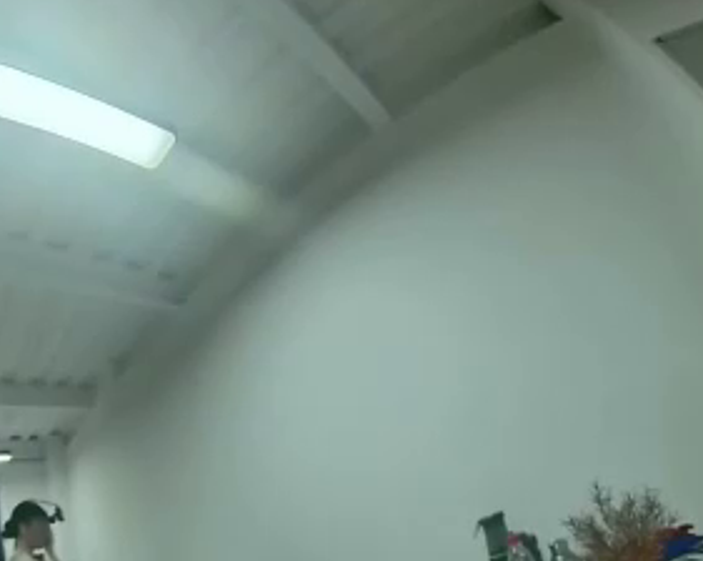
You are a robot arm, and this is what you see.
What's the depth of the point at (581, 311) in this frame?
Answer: about 128 cm
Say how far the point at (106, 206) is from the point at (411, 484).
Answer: about 239 cm
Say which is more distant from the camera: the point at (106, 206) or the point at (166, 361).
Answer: the point at (166, 361)
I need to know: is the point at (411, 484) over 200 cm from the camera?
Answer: no
